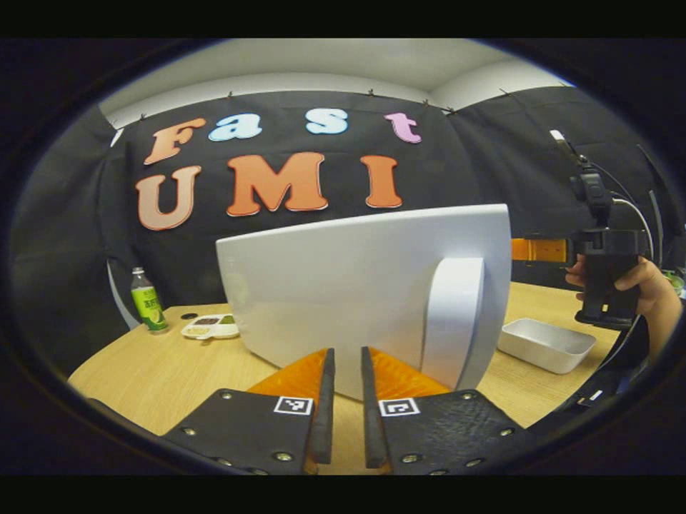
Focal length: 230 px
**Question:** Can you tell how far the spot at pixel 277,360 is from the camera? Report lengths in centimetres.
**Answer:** approx. 27.8 cm

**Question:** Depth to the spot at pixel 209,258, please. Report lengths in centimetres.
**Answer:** approx. 75.4 cm

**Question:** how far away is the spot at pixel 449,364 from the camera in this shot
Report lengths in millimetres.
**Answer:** approx. 103 mm

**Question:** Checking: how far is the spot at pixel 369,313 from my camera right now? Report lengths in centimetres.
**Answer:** approx. 15.6 cm

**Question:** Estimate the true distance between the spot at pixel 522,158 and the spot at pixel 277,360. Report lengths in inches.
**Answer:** approx. 51.3 in

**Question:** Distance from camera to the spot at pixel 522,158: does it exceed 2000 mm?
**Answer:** no

